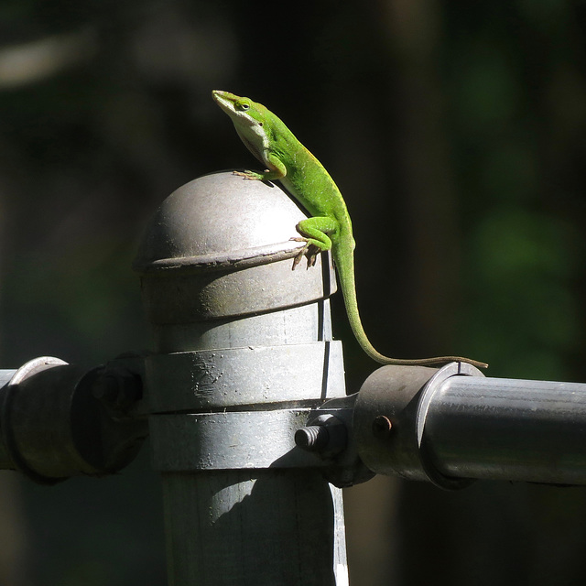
Camera distance of the screw at (312, 438)? (Unit: m)
Approximately 0.445 meters
Not the length, the width: how wide is the screw at (312, 438)? (Unit: m)
Approximately 0.008 meters
